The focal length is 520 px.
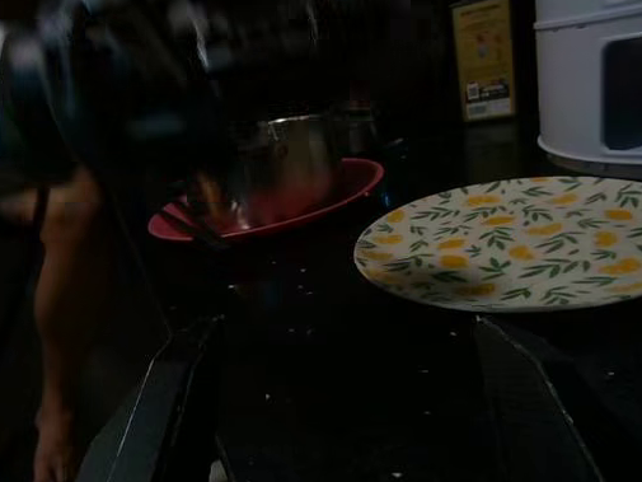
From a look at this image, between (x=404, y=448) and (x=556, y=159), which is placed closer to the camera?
(x=404, y=448)

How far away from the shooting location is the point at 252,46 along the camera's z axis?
0.165 meters

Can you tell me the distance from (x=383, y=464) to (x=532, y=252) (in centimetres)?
16.3

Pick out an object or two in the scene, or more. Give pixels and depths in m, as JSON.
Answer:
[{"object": "plate", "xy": [551, 246], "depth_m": 0.287}]

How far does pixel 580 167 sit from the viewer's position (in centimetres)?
42.5

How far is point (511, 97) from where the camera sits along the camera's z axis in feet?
2.097

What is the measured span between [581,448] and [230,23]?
0.147 meters

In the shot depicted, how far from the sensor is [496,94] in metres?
0.644

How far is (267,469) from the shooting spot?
18.0cm

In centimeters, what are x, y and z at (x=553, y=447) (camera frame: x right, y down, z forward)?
(3.4, 3.0, 7.5)

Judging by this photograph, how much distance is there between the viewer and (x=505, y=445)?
0.091 metres

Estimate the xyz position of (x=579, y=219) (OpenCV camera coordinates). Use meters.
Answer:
(0.151, -0.013, 0.309)

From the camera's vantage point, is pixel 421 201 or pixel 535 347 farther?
pixel 421 201

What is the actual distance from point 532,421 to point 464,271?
0.205m

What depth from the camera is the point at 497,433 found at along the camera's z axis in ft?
0.311

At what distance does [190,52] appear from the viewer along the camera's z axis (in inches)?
6.27

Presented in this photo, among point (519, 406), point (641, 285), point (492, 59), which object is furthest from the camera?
point (492, 59)

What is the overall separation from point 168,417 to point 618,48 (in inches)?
16.64
